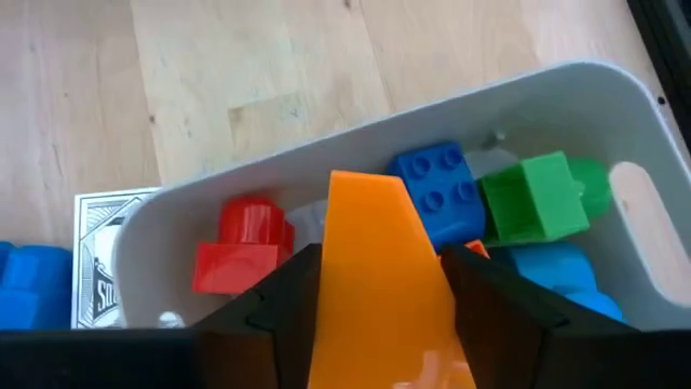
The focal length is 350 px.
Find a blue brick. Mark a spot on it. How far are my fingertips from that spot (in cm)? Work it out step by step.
Where the fingertips would meet: at (381, 256), depth: about 10.9 cm
Blue brick: at (39, 264), depth: about 17.0 cm
Ahead = object depth - fingertip depth = 17.0 - 10.9 = 6.1 cm
Right of the fingertips: about -16.2 cm
Down from the fingertips: about 1.5 cm
Total distance = sqrt(ahead^2 + right^2 + down^2) = sqrt(6.1^2 + (-16.2)^2 + 1.5^2) = 17.4 cm
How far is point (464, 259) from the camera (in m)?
0.090
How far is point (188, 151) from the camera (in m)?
0.203
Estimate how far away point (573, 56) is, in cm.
20.7
